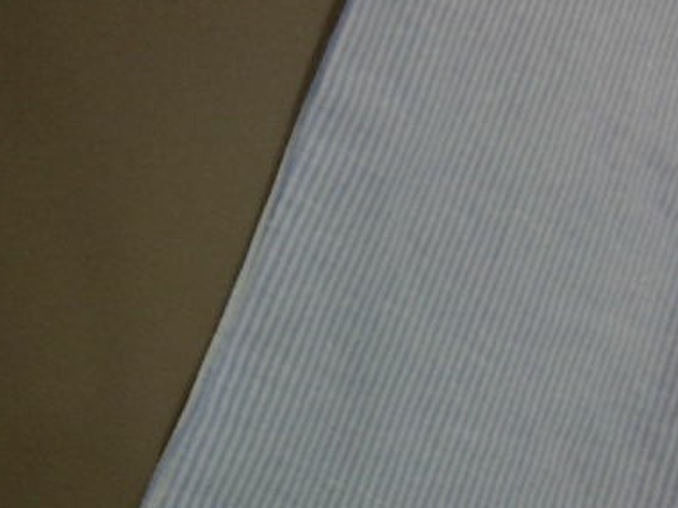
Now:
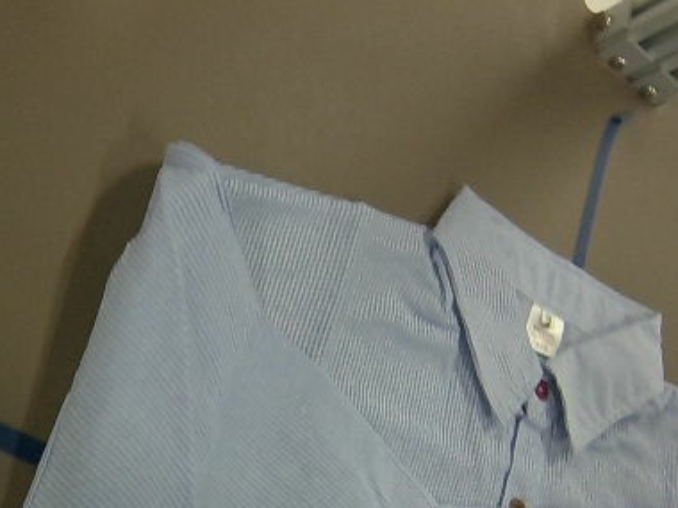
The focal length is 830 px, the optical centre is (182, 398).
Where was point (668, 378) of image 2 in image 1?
out of view
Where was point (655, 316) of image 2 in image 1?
out of view
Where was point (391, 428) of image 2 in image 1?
out of view
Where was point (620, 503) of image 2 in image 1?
out of view
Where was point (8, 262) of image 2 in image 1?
out of view
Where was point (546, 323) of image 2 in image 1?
out of view
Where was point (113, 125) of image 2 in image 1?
out of view
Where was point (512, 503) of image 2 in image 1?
out of view
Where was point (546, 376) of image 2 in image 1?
out of view
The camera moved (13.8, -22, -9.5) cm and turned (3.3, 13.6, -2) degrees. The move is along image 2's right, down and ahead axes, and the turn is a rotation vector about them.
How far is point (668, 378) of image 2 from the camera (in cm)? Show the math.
Same point in image 1: out of view, so can't triangulate
Estimated depth ≈ 53.4 cm
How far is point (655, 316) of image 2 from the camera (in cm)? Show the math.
Same point in image 1: out of view, so can't triangulate
Estimated depth ≈ 53.4 cm
